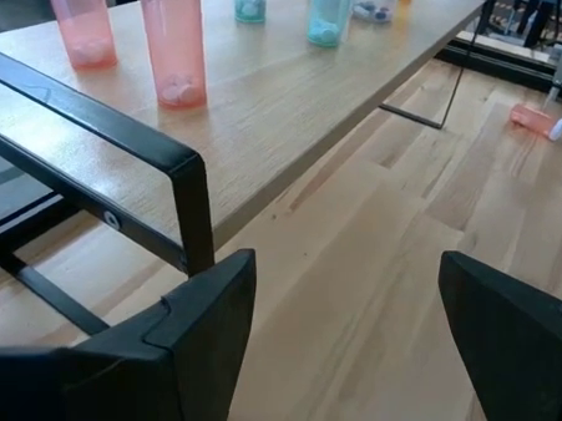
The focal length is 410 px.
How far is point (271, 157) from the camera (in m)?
0.165
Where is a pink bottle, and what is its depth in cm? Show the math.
Position in the image: (90, 49)
Edge pixels: (59, 23), (107, 13)
Size in pixels = sqrt((107 - 59)^2 + (23 - 13)^2) = 49 px
Real size: about 2.3 cm
Depth = focal length * real size / size in pixels = 410 * 2.3 / 49 = 19.2 cm
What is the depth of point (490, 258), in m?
0.334
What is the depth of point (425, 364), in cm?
25.8
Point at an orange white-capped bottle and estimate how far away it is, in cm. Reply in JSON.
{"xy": [536, 121], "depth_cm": 50.4}
